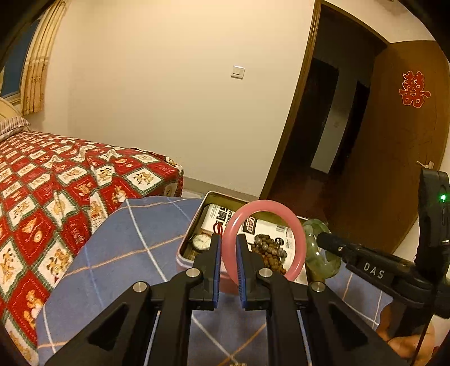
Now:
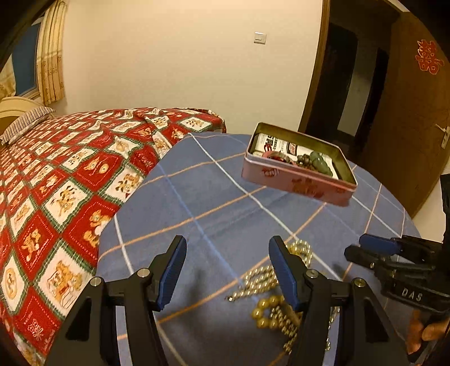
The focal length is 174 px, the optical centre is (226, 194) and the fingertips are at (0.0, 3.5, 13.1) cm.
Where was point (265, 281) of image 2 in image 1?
out of view
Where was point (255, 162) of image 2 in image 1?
[187, 266]
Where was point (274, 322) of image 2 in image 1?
out of view
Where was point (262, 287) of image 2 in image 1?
out of view
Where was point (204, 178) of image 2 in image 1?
[132, 273]
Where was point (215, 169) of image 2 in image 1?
[147, 261]
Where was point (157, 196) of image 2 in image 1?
[81, 290]
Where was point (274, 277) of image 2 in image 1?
out of view
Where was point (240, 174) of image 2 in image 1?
[175, 269]
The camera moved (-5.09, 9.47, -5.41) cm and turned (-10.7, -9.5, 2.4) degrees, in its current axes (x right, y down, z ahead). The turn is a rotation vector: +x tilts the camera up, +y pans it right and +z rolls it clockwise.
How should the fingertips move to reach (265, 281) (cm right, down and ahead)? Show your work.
In image 1: out of view, so can't triangulate
Depth ≈ 15.2 cm
Right of the camera ≈ 3.8 cm
Down from the camera ≈ 8.6 cm
Offset = (right, down, depth) - fingertips = (3.8, 8.6, 15.2) - (0.0, 3.5, 13.1) = (3.8, 5.1, 2.1) cm
Would the fingertips close on that exact spot? no
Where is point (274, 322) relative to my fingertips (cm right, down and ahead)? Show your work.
In image 1: out of view, so can't triangulate
Depth ≈ 11.8 cm
Right of the camera ≈ 4.2 cm
Down from the camera ≈ 11.3 cm
Offset = (right, down, depth) - fingertips = (4.2, 11.3, 11.8) - (0.0, 3.5, 13.1) = (4.2, 7.8, -1.3) cm
Would the fingertips close on that exact spot? no
